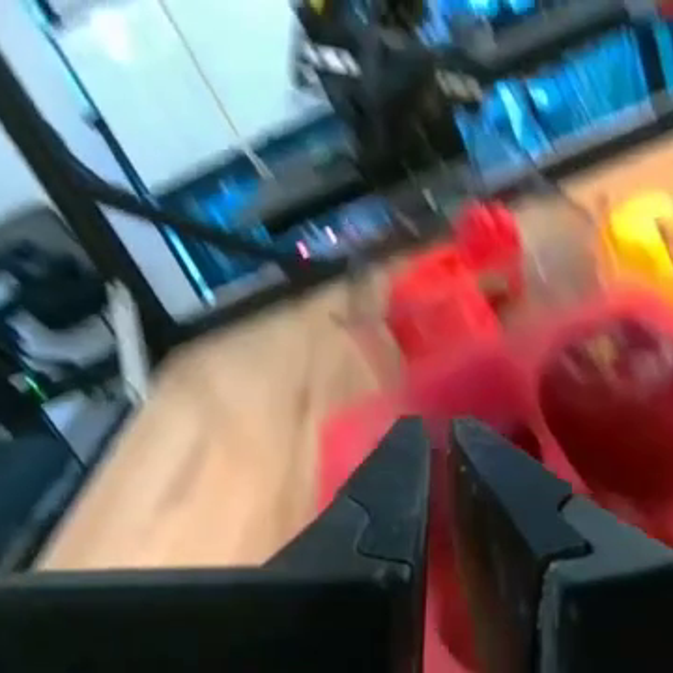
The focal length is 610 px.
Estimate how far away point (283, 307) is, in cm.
76.4
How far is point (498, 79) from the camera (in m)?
0.977
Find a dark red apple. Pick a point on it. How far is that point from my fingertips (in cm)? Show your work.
Where the fingertips would meet: at (449, 441), depth ~ 10.9 cm
Dark red apple: at (621, 386), depth ~ 24.6 cm
Forward = object depth - fingertip depth = 24.6 - 10.9 = 13.7 cm
Right of the fingertips ~ 8.3 cm
Down from the fingertips ~ 0.1 cm
Total distance = sqrt(forward**2 + right**2 + down**2) = sqrt(13.7**2 + 8.3**2 + 0.1**2) = 16.0 cm
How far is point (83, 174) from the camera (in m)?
0.686
